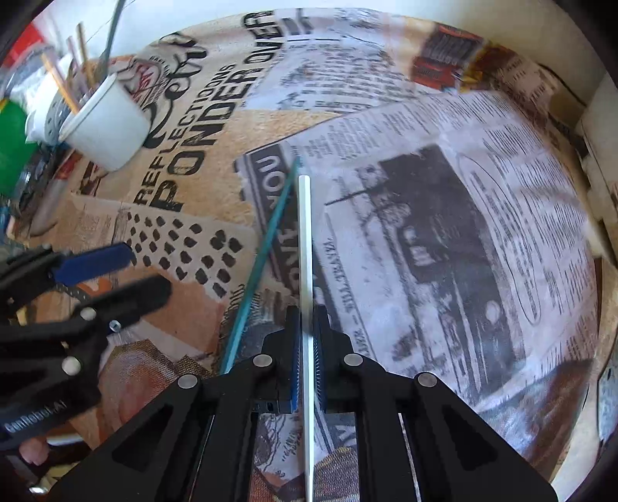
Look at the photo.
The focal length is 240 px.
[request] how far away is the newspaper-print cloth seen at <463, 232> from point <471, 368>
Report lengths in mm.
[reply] 83 mm
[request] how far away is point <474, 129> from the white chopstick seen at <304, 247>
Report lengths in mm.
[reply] 179 mm
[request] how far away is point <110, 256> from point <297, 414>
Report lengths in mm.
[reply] 148 mm
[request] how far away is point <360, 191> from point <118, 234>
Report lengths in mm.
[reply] 210 mm
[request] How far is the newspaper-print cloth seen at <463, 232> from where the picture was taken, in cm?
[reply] 12.3 cm
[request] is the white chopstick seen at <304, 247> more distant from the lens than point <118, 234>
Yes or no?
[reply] no
